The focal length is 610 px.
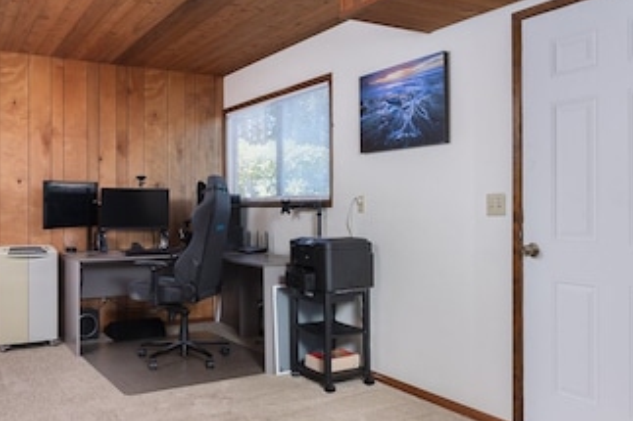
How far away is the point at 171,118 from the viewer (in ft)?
18.8

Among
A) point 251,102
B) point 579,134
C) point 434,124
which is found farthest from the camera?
point 251,102

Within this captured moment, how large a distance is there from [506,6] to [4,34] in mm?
3555

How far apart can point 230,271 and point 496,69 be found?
3.16 m

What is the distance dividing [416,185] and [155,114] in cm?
296

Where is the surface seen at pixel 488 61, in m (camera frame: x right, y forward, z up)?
(0.90, 3.25, 0.78)

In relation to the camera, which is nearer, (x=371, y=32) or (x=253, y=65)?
(x=371, y=32)

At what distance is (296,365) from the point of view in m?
4.13

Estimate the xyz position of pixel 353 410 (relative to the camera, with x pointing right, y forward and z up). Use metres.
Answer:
(0.20, 3.46, -1.12)

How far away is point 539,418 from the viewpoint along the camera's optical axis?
3.02 metres

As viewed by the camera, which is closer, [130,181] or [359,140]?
[359,140]

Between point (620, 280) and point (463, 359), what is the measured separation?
1009 mm

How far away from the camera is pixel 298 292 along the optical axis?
400 centimetres

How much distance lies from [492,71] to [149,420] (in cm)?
258

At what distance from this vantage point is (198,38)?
4622 millimetres

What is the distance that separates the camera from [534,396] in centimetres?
305

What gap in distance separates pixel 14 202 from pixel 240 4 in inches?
105

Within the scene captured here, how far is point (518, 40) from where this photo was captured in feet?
10.1

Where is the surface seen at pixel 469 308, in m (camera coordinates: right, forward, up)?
(0.82, 3.38, -0.53)

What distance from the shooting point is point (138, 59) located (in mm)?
5256

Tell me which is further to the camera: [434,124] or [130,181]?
[130,181]

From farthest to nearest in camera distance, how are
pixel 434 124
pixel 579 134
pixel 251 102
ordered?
1. pixel 251 102
2. pixel 434 124
3. pixel 579 134

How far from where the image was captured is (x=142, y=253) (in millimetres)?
4895
